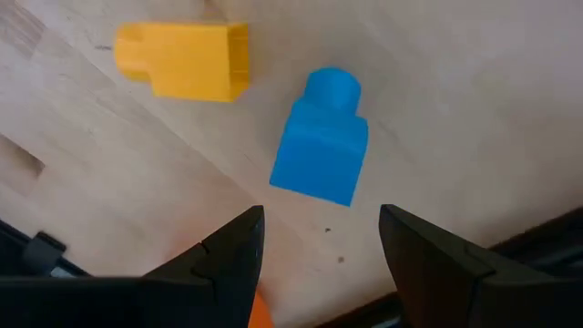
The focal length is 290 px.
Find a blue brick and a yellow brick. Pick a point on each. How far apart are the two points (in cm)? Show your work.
Blue brick: pixel (321, 137), depth ≈ 11.1 cm
Yellow brick: pixel (187, 58), depth ≈ 12.4 cm
Difference in the image plane ≈ 6.6 cm
Depth difference = 12.4 - 11.1 = 1.3 cm
Straight-line distance = √(difference in the image plane² + depth difference²) = √(6.6² + 1.3²) = 6.7 cm
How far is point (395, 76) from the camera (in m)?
0.147
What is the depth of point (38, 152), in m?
0.202
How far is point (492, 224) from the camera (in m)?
0.185
